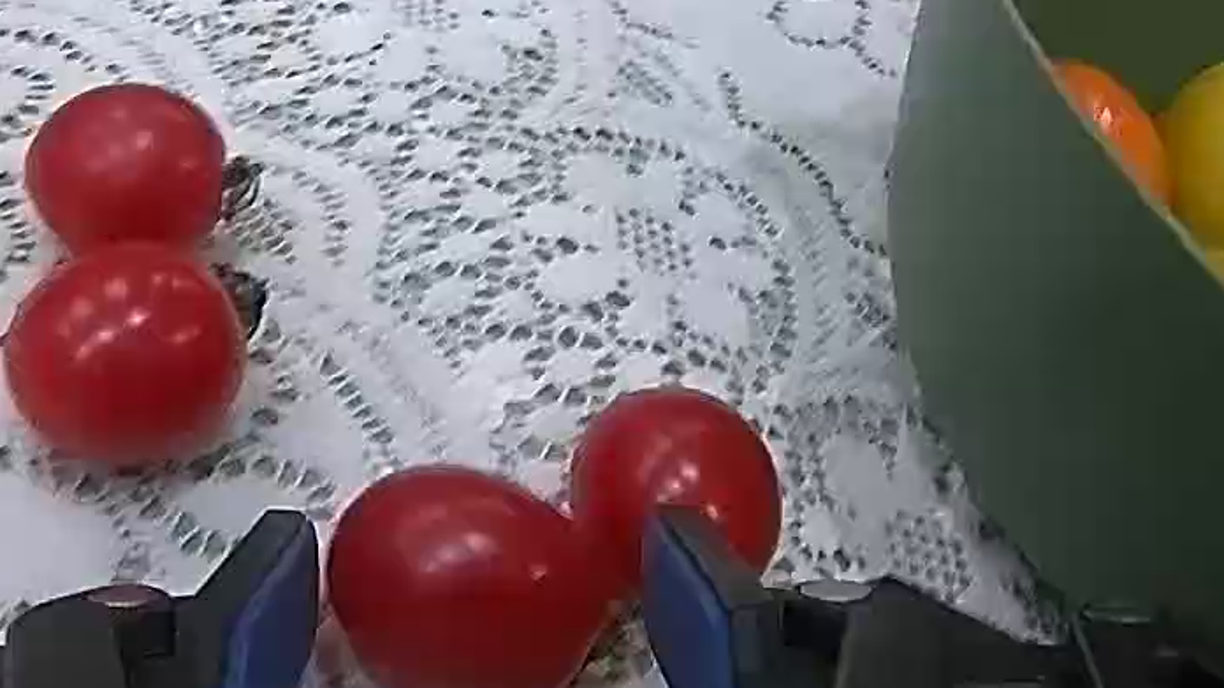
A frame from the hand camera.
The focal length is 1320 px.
Hey, how wide's the red tomato located at x=127, y=351? Use a full sentence. The true width of the red tomato located at x=127, y=351 is 3.3 cm.
I want to know how far the bowl located at x=1135, y=430 is from the camera. Use a full sentence. In this image, the depth of the bowl located at x=1135, y=430 is roughly 15.6 cm.
